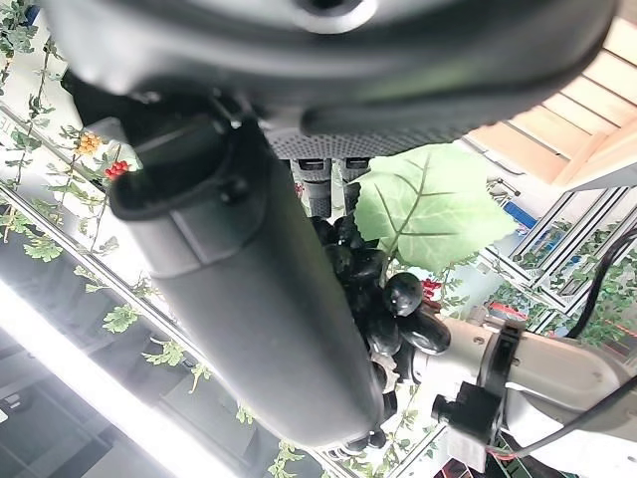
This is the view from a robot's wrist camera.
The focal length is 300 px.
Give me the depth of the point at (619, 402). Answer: Approximately 0.170 m
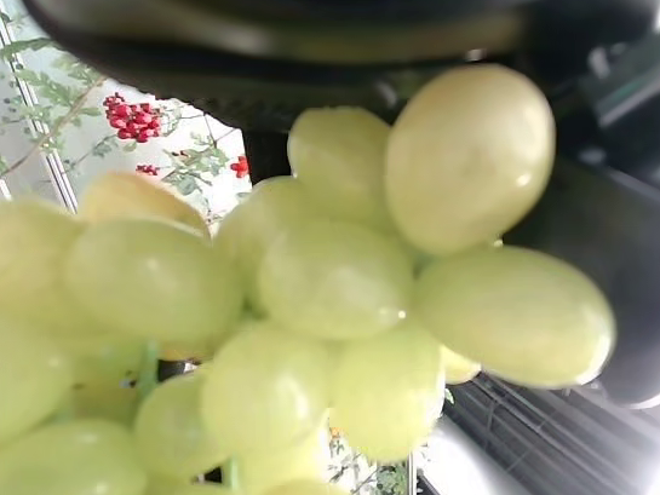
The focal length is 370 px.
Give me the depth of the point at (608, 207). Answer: Approximately 0.054 m
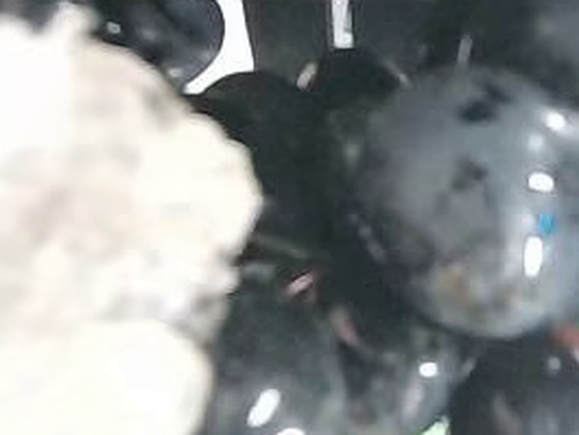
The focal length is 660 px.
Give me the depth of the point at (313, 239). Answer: Approximately 0.075 m
